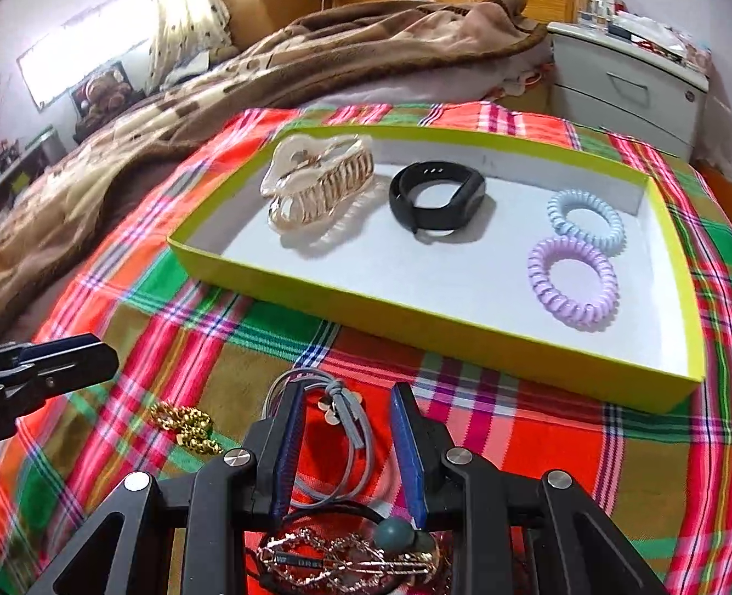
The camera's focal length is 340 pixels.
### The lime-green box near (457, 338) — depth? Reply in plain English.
The depth of the lime-green box near (457, 338) is 0.120 metres.

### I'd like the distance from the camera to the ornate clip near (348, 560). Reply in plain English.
The ornate clip near (348, 560) lies at roughly 0.092 metres from the camera.

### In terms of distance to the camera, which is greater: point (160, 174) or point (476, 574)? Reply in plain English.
Seen from the camera, of point (160, 174) and point (476, 574) the further one is point (160, 174).

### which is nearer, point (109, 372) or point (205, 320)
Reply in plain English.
In the depth comparison of point (109, 372) and point (205, 320), the closer one is point (109, 372).

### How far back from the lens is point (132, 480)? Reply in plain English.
As far as I can tell, point (132, 480) is 0.058 metres from the camera.

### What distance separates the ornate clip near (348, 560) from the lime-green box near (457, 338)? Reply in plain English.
Straight-line distance, the ornate clip near (348, 560) to the lime-green box near (457, 338): 0.090 metres.

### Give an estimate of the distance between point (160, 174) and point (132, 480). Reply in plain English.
The segment joining point (160, 174) and point (132, 480) has a length of 0.492 metres.

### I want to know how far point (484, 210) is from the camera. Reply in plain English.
Seen from the camera, point (484, 210) lies at a depth of 0.191 metres.

